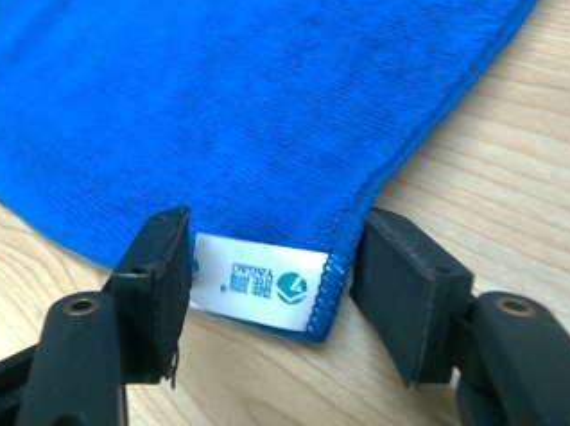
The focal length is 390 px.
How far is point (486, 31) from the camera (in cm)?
13.0
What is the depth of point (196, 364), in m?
0.114
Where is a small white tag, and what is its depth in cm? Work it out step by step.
Position in the image: (257, 281)
Edge pixels: (196, 273), (316, 293)
Apparent size = √((316 − 196)² + (293 − 273)²) = 122 px
Real size ≈ 3.0 cm
Depth = focal length × real size ÷ apparent size = 390 × 3.0 ÷ 122 = 9.6 cm
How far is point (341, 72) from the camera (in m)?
0.142
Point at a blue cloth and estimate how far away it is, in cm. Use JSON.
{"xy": [117, 108], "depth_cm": 17.1}
